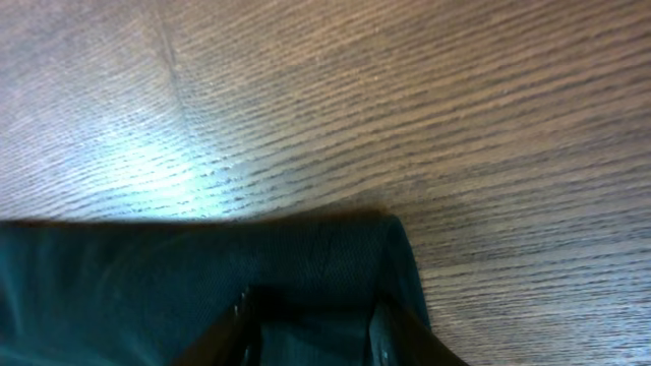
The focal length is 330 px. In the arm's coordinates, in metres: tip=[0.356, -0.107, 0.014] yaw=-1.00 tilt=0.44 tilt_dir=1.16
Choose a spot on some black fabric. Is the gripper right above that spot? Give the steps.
Black fabric: pixel (116, 290)
Going straight down, the gripper lands at: (323, 300)
Offset right in the picture ~ -0.082 m
Offset up in the picture ~ -0.009 m, after correcting for the viewing angle (in raw pixels, the point is above the landing spot)
Picture right, in the arm's axes = (cos(yaw), sin(yaw)) = (cos(-1.00), sin(-1.00)) = (0.540, -0.841)
Picture up, in the arm's axes = (-sin(yaw), cos(yaw)) = (0.841, 0.540)
Move = offset right * picture right + offset up * picture up = -0.082 * (0.540, -0.841) + (-0.009) * (0.841, 0.540) = (-0.052, 0.064) m
New position = tip + move = (0.356, -0.107) + (-0.052, 0.064) = (0.304, -0.043) m
Distance to move = sqrt((-0.052)**2 + 0.064**2) = 0.082 m
Lined up (within 0.02 m)? 0.082 >= 0.02, so no
